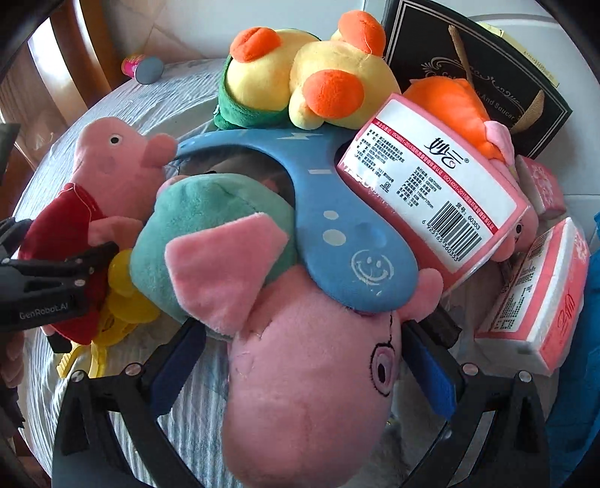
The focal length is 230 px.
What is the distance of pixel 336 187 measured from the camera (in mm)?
130

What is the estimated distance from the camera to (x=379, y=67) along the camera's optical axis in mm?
125

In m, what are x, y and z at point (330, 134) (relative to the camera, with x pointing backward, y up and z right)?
(-0.175, 0.101, 0.026)

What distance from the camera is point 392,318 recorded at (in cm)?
9.1

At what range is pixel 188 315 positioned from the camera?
10.0 centimetres

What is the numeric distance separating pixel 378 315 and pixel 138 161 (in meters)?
0.20

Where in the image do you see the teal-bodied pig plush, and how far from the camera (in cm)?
(300, 375), 6.5 cm

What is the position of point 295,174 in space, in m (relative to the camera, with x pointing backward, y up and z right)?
(-0.139, 0.050, -0.003)

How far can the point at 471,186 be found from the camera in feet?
0.33

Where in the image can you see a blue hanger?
[338,233]

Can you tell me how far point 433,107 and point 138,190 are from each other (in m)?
0.26

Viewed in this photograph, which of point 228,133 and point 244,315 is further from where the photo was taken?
point 228,133

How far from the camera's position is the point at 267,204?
0.11 m

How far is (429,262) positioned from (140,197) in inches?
8.40

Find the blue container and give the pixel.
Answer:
[578, 413]

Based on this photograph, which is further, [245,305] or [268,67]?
[268,67]

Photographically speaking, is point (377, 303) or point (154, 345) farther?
point (154, 345)

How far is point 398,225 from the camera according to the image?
12.9cm

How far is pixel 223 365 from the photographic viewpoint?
0.465 feet

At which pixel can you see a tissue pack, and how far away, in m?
[431,195], 0.115 m

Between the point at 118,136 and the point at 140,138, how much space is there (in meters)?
0.02
